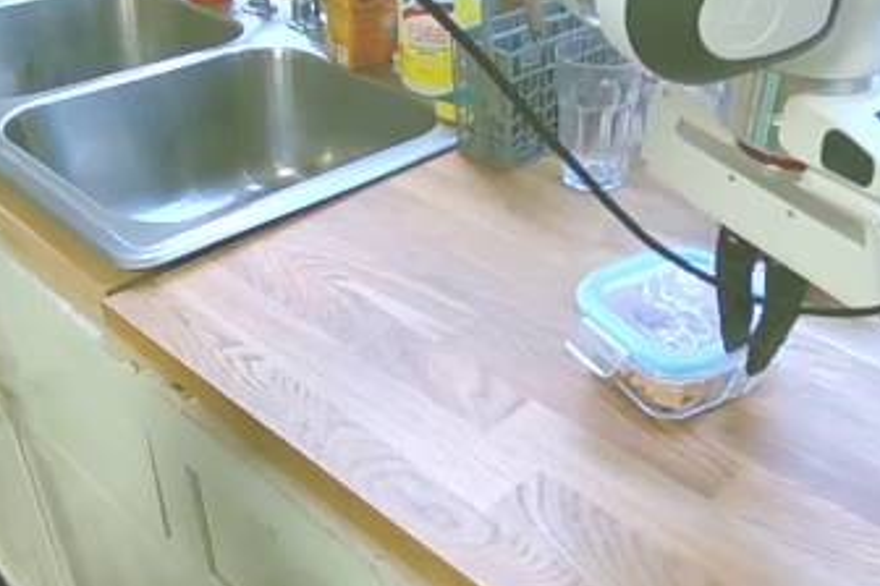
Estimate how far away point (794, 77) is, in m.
0.503
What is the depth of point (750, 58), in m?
0.447
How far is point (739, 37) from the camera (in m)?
0.441
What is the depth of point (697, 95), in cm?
59.5
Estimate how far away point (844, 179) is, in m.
0.506
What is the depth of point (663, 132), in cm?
63.1
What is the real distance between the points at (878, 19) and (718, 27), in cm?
10.5
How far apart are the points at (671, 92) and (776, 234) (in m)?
0.106
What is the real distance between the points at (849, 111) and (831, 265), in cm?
9.2
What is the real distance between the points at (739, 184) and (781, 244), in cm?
4.2
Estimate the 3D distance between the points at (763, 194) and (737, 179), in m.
0.020
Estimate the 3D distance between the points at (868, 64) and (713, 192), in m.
0.137
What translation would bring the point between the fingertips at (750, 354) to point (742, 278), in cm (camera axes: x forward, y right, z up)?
-3.4, -1.3, 5.1
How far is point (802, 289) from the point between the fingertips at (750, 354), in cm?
6.9
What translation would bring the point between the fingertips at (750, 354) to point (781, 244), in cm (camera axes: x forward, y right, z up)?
-8.2, -0.1, 7.2
